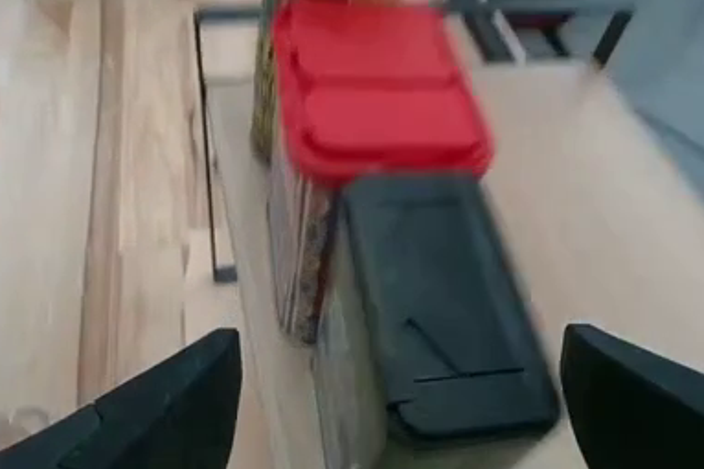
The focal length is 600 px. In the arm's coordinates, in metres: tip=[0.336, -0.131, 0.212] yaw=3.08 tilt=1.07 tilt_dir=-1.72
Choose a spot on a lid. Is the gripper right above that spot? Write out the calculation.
Lid: at (454, 341)
Spot straight below the gripper: (409, 355)
Offset right in the picture ~ 0.005 m
Offset up in the picture ~ -0.002 m
Picture right, in the arm's axes = (cos(yaw), sin(yaw)) = (cos(3.08), sin(3.08)) = (-0.998, 0.062)
Picture up, in the arm's axes = (-sin(yaw), cos(yaw)) = (-0.062, -0.998)
Move = offset right * picture right + offset up * picture up = 0.005 * (-0.998, 0.062) + (-0.002) * (-0.062, -0.998) = (-0.005, 0.002) m
Target = tip + move = (0.336, -0.131) + (-0.005, 0.002) = (0.331, -0.129) m
Distance to move = sqrt((-0.005)**2 + 0.002**2) = 0.005 m
Lined up (within 0.02 m)? 0.005 < 0.02, so yes
